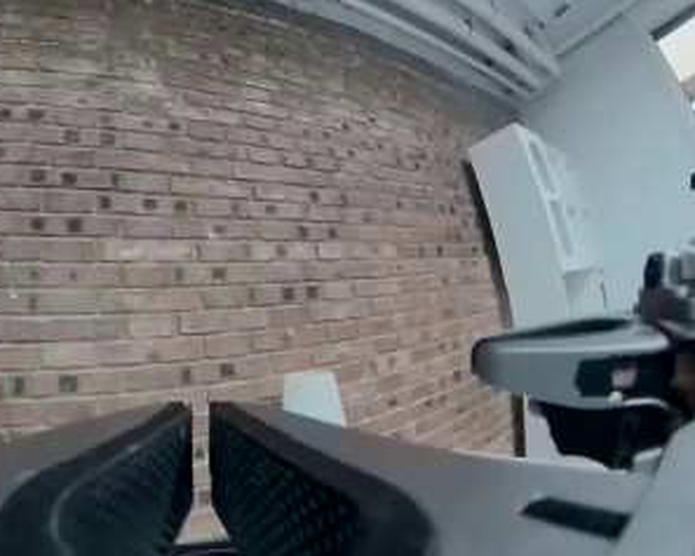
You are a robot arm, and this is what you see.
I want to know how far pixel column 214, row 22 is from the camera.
~96 cm

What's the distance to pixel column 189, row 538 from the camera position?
~66 cm

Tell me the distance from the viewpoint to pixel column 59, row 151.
~57 cm

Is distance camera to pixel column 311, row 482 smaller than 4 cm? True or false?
false

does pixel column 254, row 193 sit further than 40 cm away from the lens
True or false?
true

